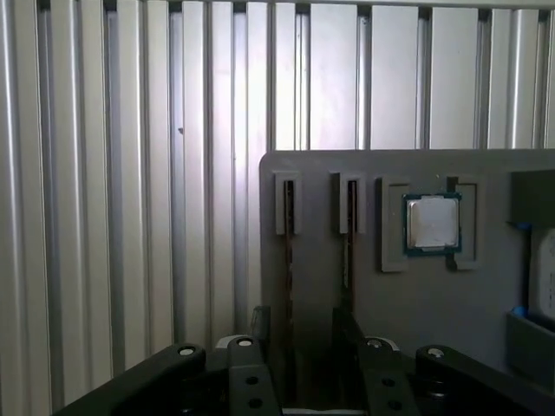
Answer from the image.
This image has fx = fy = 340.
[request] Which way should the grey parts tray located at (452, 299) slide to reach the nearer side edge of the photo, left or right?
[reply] right
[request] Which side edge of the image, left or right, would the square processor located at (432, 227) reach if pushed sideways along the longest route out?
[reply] left
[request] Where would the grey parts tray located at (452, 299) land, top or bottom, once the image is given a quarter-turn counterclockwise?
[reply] top
